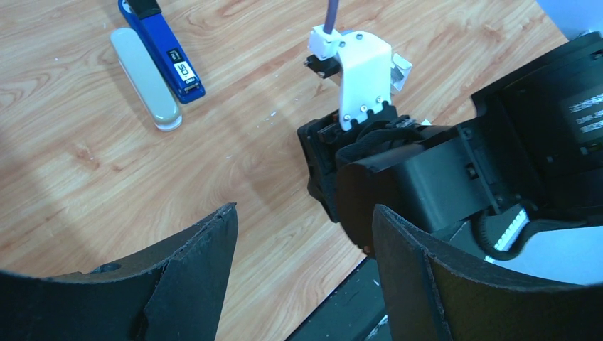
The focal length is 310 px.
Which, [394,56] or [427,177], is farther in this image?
[394,56]

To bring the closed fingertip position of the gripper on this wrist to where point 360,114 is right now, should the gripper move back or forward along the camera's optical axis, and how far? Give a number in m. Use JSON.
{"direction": "forward", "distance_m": 0.106}

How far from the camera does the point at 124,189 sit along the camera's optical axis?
323 mm

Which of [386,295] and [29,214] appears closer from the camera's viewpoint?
[386,295]

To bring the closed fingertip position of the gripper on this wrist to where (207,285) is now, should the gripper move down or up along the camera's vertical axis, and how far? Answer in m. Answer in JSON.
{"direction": "down", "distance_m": 0.020}

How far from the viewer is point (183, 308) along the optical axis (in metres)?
0.083

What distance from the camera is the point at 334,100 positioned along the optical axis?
0.418 metres

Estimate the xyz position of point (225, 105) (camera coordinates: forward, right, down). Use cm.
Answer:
(37.5, -9.9, -8.3)

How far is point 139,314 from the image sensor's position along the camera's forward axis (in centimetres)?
6.1

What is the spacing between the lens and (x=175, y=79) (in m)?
0.331

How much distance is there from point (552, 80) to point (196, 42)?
370 mm

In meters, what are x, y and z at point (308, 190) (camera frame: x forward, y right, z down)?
(0.363, 0.002, 0.020)

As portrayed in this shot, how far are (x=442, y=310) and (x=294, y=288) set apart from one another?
0.968ft

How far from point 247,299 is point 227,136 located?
186 millimetres

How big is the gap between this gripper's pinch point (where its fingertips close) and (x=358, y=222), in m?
0.033

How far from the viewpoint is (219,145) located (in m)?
0.361

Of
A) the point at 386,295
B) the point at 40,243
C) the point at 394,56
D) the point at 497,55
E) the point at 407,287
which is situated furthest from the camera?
the point at 497,55

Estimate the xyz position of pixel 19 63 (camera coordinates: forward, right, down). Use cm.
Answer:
(32.2, -30.4, -11.6)

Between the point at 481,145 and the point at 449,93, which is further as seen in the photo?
the point at 449,93

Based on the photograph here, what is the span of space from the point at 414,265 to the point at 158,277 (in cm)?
7.0

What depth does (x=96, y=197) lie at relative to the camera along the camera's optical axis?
31.4 cm

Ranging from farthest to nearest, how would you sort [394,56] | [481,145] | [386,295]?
[394,56], [481,145], [386,295]

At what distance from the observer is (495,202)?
6.04 inches

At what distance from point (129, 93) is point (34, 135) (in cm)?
10.0

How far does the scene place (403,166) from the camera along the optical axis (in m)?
0.135

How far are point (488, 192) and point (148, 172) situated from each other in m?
0.320

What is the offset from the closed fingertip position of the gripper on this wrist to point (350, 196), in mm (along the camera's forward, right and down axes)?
(13, 25, -5)
